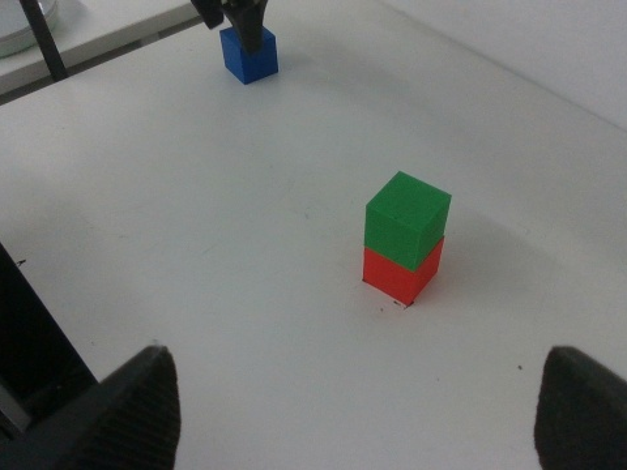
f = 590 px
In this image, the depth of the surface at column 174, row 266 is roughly 22 inches.
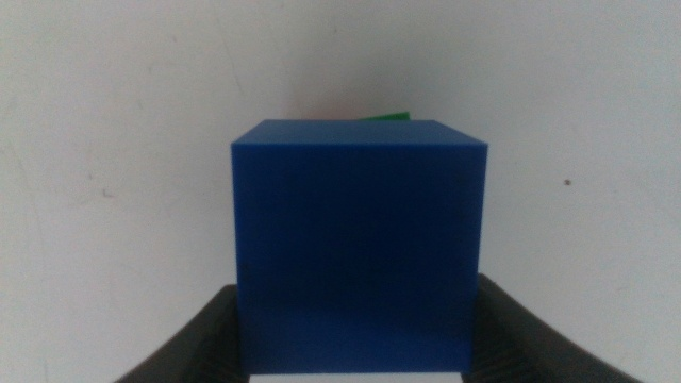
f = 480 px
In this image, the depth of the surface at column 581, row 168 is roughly 10 inches.
